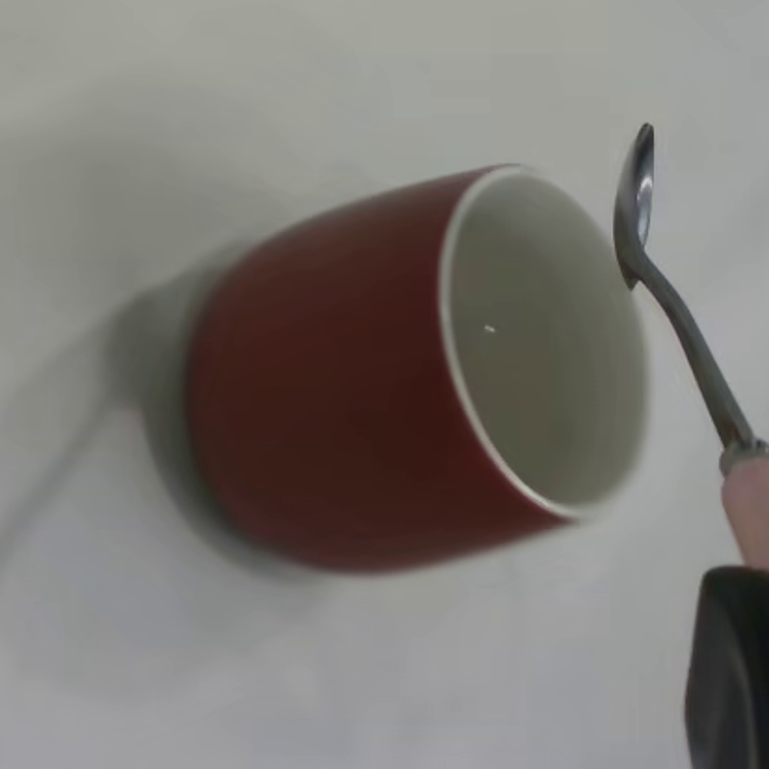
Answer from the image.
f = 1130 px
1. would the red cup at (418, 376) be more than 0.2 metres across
no
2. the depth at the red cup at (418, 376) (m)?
0.226 metres
